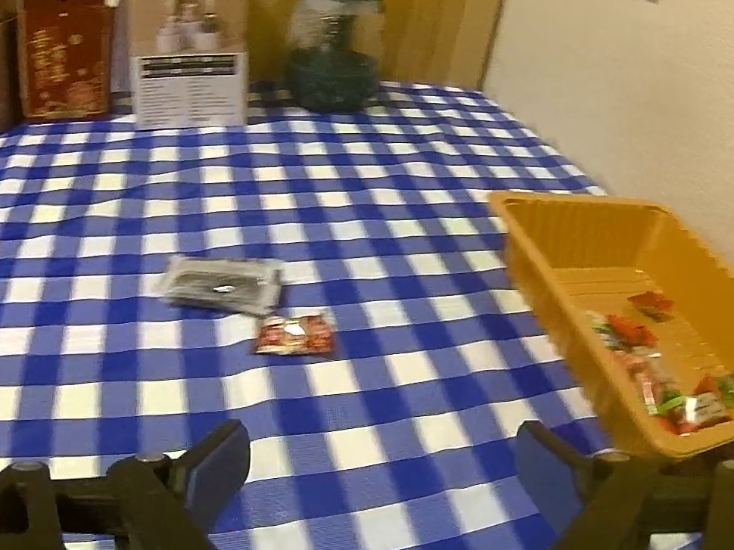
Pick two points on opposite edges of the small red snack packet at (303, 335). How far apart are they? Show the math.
Real size ≈ 5.2 cm
Edges: (256, 335), (334, 335)
Size in pixels = 334 − 256 = 78 px
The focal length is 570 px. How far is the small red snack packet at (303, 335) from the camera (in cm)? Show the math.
Depth = focal length × real size / size in pixels = 570 × 5.2 / 78 = 38.0 cm
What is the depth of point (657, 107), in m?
0.563
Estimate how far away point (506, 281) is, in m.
0.477
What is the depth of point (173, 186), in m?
0.515
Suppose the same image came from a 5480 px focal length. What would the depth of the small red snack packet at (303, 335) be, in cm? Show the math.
Depth = focal length × real size / size in pixels = 5480 × 5.2 / 78 = 365.3 cm
